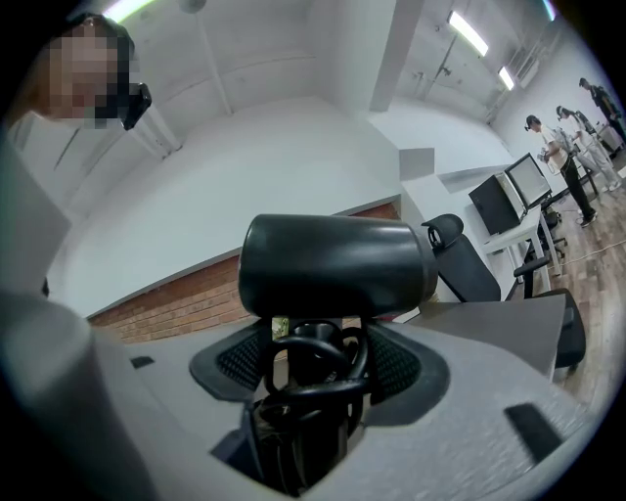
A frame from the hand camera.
the surface at <420, 209> z-depth:
81.1 centimetres
camera depth of the surface at <361, 161>:
98.1 centimetres
camera range to the surface at <369, 131>:
90.6 centimetres
depth gap the surface at <295, 121> vs the surface at <427, 258>:
104.4 centimetres
the surface at <219, 169> depth (from camera):
94.2 centimetres
